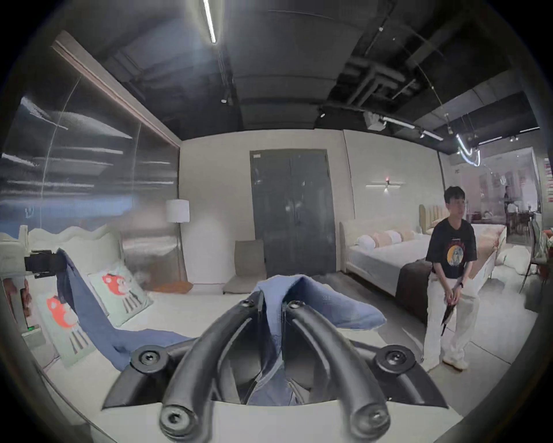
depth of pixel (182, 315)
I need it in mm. 855 millimeters.
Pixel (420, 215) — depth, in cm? 295.1 centimeters.
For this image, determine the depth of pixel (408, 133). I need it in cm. 273.4 centimeters.
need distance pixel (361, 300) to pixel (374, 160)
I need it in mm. 2745 millimeters.
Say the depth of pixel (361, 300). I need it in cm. 175.3 centimeters.
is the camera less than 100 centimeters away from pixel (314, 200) No.
